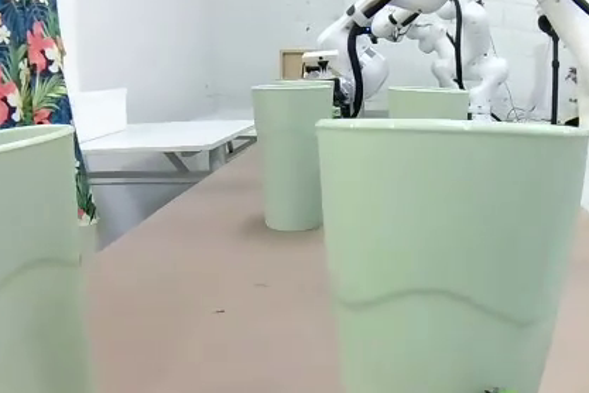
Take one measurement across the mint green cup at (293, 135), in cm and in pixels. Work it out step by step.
Real size: about 16.5 cm
Opposite edges: (293, 81), (293, 231)
Size in the image = 231 - 81 = 150 px
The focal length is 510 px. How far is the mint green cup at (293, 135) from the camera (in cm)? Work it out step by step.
Depth = focal length * real size / size in the image = 510 * 16.5 / 150 = 56.1 cm
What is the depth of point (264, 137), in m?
0.537
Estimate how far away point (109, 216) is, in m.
2.311
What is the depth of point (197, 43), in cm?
332.3
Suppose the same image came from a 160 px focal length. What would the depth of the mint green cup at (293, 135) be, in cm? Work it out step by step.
Depth = focal length * real size / size in the image = 160 * 16.5 / 150 = 17.6 cm
